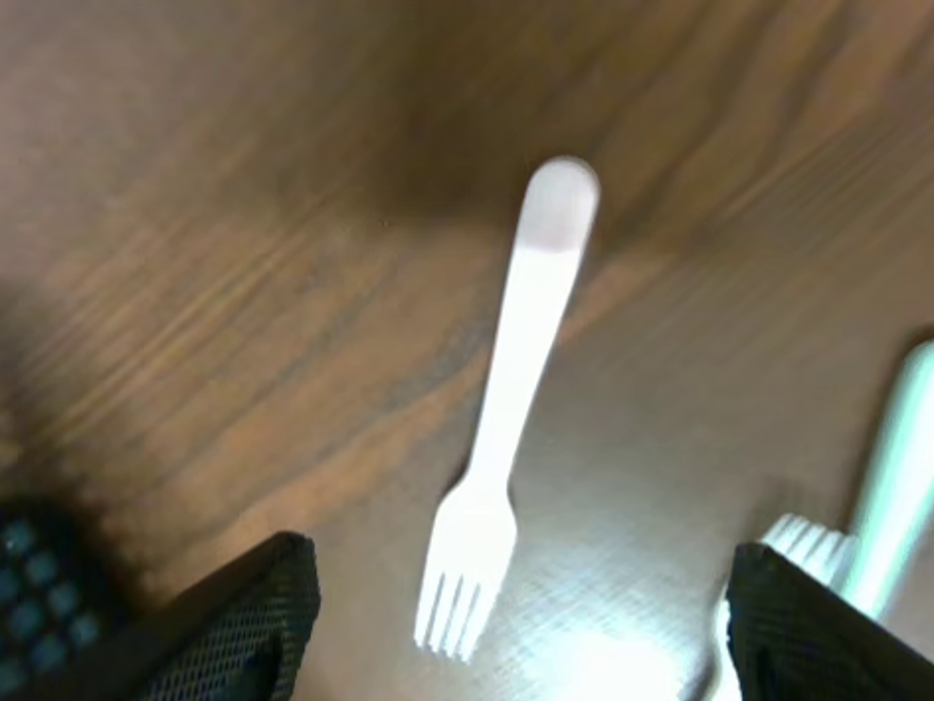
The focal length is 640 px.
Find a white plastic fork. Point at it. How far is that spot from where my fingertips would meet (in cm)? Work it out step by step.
Where the fingertips would meet: pixel (517, 589), depth: about 9.5 cm
White plastic fork: pixel (473, 531), depth: about 21.4 cm
Forward = object depth - fingertip depth = 21.4 - 9.5 = 11.9 cm
Right of the fingertips: about -1.5 cm
Down from the fingertips: about 2.4 cm
Straight-line distance = sqrt(forward^2 + right^2 + down^2) = sqrt(11.9^2 + (-1.5)^2 + 2.4^2) = 12.2 cm
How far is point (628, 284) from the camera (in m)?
0.205
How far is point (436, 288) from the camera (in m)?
0.211
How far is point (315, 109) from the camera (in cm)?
21.1
